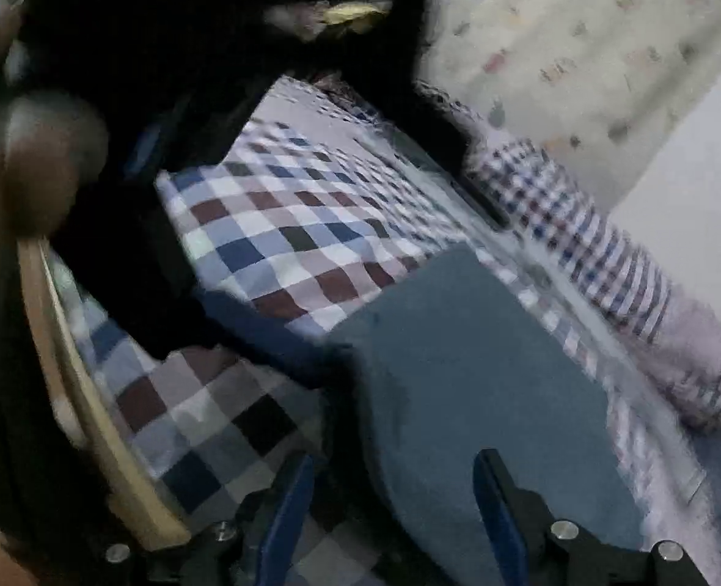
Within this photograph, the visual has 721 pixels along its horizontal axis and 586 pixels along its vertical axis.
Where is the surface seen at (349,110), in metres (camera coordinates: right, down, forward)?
(-0.043, -0.561, 1.050)

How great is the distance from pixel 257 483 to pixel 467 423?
0.383 feet

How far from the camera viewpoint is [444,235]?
1.750 ft

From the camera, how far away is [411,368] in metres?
0.205

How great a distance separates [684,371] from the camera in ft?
2.329

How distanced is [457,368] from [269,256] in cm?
14.0

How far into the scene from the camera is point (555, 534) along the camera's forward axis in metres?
0.060

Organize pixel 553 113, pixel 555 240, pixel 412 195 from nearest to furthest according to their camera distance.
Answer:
pixel 412 195 < pixel 555 240 < pixel 553 113

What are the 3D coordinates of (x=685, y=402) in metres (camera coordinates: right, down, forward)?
(0.893, 0.258, 0.713)

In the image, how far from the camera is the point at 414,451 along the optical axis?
16.0 centimetres

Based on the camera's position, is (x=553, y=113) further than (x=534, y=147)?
Yes

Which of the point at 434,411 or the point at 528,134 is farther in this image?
the point at 528,134

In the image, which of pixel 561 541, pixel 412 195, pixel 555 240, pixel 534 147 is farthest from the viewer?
pixel 534 147

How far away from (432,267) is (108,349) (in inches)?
9.93

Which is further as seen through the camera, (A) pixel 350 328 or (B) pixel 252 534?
(A) pixel 350 328

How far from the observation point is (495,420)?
20.7 centimetres

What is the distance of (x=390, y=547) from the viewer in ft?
0.460

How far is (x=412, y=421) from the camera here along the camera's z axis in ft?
0.568

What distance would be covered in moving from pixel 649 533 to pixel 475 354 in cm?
27.4

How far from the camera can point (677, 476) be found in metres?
0.385

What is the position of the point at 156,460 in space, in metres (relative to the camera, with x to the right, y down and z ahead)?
(-0.099, 0.074, 0.147)

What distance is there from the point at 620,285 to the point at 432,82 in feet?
3.936

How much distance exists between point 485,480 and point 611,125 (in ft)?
5.139
